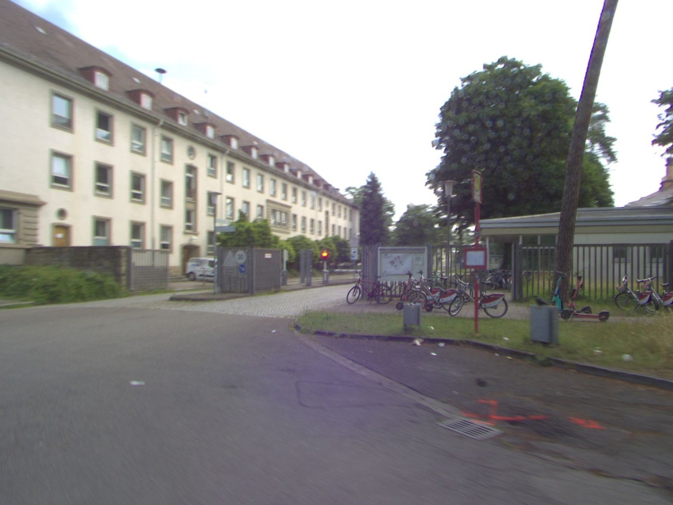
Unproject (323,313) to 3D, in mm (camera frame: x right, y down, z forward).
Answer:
(-354, 1669, 12165)

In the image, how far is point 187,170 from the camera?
37509mm

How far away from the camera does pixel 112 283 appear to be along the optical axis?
21366 mm

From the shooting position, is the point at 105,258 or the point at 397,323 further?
the point at 105,258

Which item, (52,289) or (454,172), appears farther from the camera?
(454,172)

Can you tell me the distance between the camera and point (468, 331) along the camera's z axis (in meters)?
9.02

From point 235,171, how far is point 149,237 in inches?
528

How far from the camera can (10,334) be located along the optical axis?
9137 mm

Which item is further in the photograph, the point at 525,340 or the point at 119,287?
the point at 119,287

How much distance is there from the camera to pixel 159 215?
34.4 meters

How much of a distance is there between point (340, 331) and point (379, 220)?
7013 centimetres

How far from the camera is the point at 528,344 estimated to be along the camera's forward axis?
7.58 meters

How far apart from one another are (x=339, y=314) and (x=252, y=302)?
244 inches

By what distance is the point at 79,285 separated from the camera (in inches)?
780

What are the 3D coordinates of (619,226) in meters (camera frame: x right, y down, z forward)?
(14.82, -1.31, 22.11)

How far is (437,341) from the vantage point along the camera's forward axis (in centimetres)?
866

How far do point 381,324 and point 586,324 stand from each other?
5.03 metres

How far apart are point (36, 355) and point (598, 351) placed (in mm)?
9187

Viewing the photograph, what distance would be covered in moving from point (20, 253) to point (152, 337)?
2051 cm

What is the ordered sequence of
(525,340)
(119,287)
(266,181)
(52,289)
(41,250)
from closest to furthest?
(525,340)
(52,289)
(119,287)
(41,250)
(266,181)

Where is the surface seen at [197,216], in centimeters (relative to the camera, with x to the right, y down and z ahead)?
(-1239, -304, 3877)

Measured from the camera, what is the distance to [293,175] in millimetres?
55337

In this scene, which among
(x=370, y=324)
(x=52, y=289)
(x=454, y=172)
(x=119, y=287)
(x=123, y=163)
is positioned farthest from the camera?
(x=454, y=172)
